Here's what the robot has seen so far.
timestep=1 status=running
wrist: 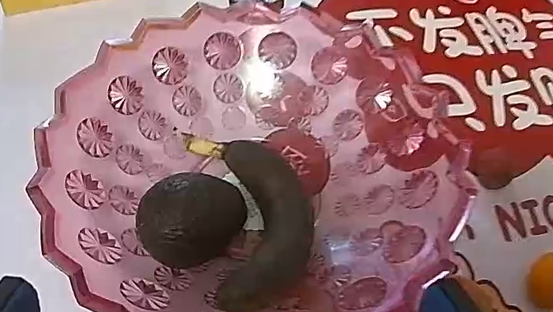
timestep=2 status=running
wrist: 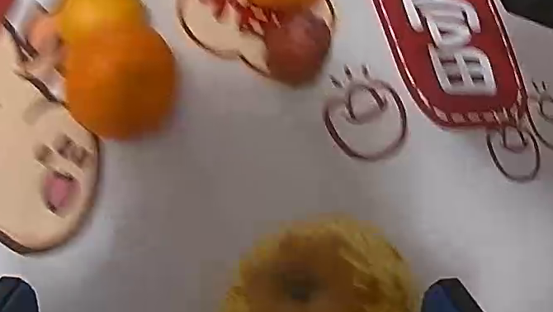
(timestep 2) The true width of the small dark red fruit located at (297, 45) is 29 mm.
